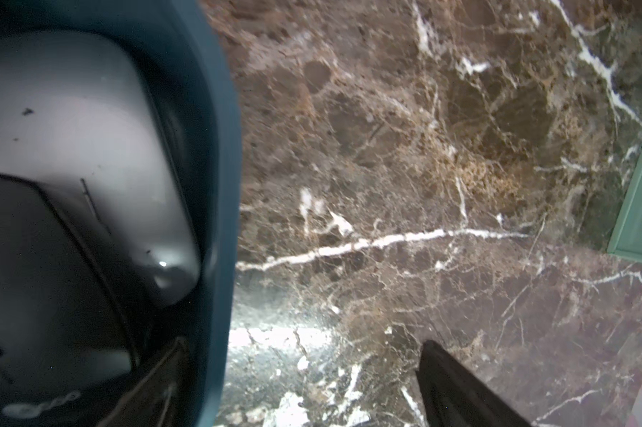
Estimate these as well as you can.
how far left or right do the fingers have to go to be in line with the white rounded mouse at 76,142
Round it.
Estimate: 8 cm left.

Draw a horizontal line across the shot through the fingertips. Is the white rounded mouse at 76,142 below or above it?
In the shot, the white rounded mouse at 76,142 is above the fingertips.

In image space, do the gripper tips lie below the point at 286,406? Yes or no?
No.

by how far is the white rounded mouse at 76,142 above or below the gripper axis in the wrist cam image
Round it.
Approximately 7 cm up.

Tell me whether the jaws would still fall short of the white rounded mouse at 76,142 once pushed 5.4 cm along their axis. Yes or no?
no

